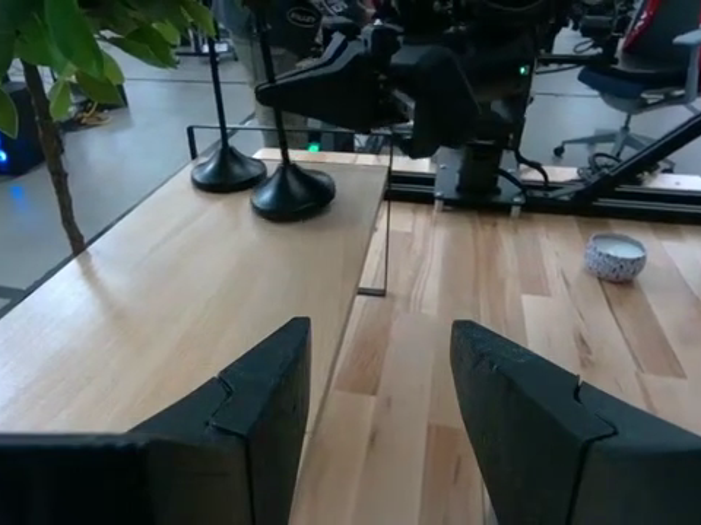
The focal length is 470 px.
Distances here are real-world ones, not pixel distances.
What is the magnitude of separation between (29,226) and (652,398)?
2.831 m

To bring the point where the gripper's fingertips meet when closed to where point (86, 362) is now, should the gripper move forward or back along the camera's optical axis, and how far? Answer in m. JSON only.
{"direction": "forward", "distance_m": 0.130}

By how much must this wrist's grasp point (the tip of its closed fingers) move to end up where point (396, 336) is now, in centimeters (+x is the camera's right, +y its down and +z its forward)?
(3.8, 5.3, 36.4)

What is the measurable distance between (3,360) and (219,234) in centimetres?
15.7

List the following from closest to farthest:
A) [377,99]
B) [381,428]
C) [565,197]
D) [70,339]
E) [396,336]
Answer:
[70,339] → [377,99] → [381,428] → [396,336] → [565,197]

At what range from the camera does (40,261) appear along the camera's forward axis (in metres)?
2.150

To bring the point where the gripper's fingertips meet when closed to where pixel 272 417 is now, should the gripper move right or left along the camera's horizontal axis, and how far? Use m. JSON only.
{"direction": "left", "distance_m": 0.019}

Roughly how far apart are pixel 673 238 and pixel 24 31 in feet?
2.351

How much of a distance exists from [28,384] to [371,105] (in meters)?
0.263

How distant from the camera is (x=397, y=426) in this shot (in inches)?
15.05

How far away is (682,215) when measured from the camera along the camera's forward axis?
0.660m

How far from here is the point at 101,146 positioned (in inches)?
134.67

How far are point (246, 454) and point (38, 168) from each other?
376.3 centimetres

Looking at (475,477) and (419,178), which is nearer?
(475,477)

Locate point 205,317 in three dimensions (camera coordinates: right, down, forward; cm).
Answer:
(-8.4, 3.2, 27.0)

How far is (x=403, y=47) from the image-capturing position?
0.957ft

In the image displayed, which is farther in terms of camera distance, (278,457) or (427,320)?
(427,320)

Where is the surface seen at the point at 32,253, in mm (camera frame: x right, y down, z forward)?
(-1519, -45, 2212)

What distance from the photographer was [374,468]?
0.350m

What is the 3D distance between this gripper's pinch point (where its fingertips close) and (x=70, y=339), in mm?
218

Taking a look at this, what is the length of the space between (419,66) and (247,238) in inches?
6.61

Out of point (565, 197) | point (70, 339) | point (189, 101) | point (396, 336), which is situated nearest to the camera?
point (70, 339)

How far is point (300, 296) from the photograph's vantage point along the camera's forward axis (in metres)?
0.286

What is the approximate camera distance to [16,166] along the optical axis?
9.835 feet

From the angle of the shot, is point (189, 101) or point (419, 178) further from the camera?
point (189, 101)

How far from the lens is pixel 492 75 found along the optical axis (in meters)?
0.353

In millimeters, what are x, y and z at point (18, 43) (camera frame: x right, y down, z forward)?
(-144, -95, 201)
